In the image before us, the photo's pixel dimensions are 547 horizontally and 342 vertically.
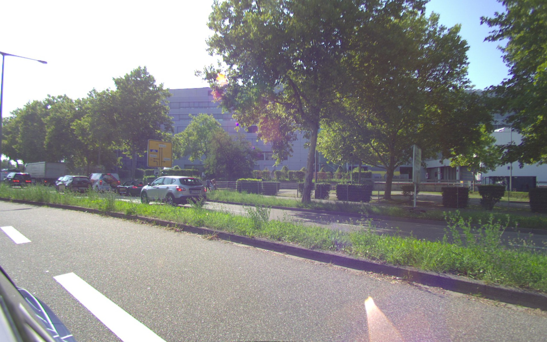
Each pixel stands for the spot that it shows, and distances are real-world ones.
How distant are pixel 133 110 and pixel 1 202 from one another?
16071 mm

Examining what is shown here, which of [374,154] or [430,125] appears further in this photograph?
[374,154]

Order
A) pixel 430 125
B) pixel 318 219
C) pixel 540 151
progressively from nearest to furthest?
pixel 318 219 → pixel 540 151 → pixel 430 125

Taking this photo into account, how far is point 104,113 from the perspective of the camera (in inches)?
1141

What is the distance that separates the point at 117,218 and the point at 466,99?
2522 cm

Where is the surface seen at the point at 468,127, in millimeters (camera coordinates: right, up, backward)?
(13598, 2799, -19420)

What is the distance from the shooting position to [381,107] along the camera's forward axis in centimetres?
1561

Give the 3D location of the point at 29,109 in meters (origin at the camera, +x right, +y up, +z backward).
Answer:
(-43.40, 10.73, -51.40)

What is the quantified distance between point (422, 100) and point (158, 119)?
95.1 ft

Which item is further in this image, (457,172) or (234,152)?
(457,172)

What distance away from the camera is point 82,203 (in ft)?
40.1

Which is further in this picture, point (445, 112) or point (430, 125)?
point (430, 125)

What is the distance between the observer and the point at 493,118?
733 inches

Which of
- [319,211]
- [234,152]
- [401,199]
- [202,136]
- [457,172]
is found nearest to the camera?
[319,211]

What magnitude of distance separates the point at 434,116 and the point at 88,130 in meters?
34.1

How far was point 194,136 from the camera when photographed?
6030 centimetres

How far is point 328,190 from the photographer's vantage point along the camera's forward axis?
24.9 m

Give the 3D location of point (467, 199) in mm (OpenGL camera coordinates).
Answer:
(12594, -1827, -18087)

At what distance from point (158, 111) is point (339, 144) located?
74.0 feet

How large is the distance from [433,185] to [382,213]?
4189 cm

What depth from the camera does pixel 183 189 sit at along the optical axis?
12845 millimetres

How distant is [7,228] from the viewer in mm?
8067

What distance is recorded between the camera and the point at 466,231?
9.04m
